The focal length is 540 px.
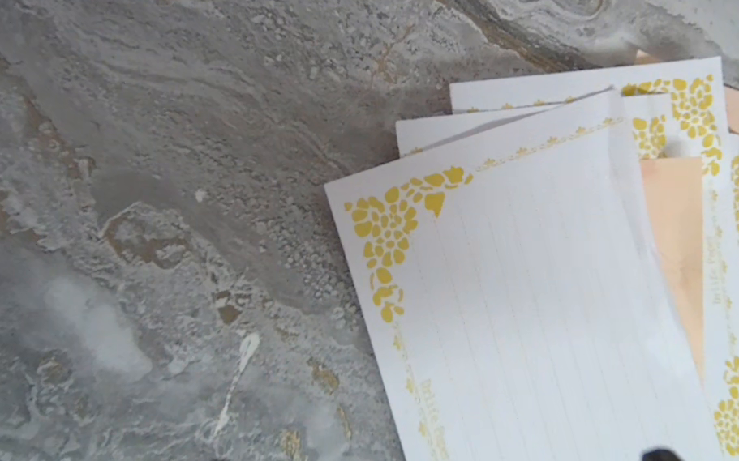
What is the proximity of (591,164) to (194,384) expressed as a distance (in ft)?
0.447

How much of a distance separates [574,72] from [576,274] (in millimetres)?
64

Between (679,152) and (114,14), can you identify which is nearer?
(114,14)

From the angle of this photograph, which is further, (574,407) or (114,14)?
(574,407)

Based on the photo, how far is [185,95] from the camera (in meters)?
0.163

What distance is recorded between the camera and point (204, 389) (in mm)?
166

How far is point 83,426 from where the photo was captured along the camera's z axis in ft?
0.531

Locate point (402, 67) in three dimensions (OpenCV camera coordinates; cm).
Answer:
(1.1, -5.0, 17.3)

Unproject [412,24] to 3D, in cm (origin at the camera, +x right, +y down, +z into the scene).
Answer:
(1.4, -6.3, 17.3)

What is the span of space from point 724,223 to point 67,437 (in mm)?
217

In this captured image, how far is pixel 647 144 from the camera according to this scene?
17.8 centimetres

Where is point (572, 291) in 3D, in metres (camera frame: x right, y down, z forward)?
(0.068, 0.019, 0.177)

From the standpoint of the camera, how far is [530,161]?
17.0 cm

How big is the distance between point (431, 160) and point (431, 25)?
0.044 metres

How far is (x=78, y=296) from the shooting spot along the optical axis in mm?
160

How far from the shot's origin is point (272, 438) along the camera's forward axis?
0.170m

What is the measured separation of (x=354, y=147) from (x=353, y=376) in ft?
0.214

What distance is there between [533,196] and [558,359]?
0.051m

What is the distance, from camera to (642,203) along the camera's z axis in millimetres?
177

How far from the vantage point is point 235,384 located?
0.167 meters
